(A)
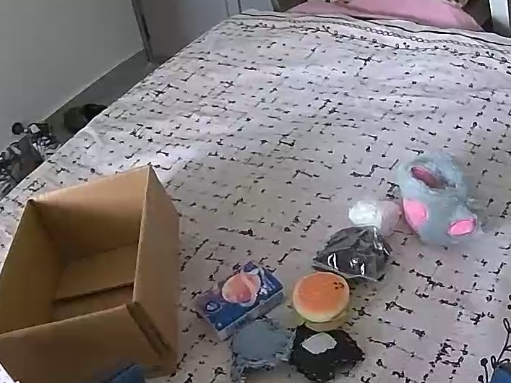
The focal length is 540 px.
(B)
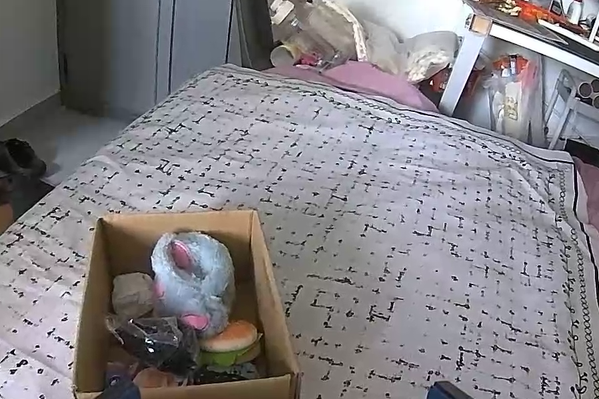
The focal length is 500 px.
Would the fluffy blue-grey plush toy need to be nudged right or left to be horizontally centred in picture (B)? Right
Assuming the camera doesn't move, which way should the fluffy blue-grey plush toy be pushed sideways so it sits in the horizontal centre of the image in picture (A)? Left
